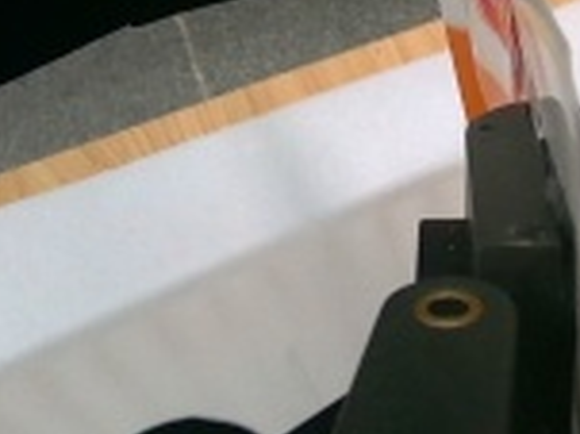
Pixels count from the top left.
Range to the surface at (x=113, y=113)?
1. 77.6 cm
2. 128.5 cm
2.
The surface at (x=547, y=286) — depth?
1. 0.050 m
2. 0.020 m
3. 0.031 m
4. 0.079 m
4.
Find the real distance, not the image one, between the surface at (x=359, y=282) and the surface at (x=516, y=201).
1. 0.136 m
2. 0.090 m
1.
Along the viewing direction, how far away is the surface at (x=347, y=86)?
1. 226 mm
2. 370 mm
2.
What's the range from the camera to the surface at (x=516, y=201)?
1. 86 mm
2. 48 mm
1.
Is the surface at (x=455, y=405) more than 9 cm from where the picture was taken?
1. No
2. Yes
1.
